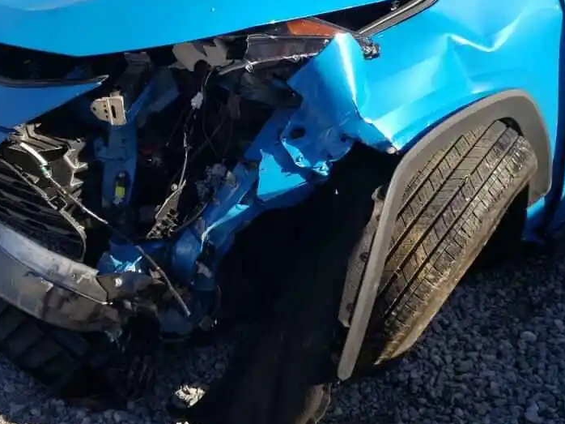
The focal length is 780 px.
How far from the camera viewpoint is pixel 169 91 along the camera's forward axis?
2126 millimetres

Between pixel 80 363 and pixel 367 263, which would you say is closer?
pixel 367 263

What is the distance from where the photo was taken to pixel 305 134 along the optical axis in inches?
77.6

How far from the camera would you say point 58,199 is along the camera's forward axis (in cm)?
205

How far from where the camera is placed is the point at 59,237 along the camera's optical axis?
2162 millimetres

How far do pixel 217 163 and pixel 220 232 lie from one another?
21 cm

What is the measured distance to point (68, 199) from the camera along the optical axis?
2053 millimetres

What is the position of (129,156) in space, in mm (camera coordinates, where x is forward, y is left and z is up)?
(2111, 420, 151)

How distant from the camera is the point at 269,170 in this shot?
1.96 meters

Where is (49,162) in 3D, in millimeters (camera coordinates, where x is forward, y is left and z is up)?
(2032, 621, 131)

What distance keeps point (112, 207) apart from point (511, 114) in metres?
1.19

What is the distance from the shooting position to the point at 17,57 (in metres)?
2.27

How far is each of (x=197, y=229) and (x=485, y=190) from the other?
2.73 ft

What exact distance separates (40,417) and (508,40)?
72.3 inches

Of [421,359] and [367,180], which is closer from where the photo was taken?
[367,180]

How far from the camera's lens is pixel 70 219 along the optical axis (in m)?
2.06

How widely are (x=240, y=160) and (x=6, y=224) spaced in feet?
2.52

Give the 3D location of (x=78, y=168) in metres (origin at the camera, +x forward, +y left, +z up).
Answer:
(2.06, 0.55, 0.12)

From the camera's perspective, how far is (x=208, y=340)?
8.07ft

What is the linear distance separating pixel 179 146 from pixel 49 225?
16.8 inches
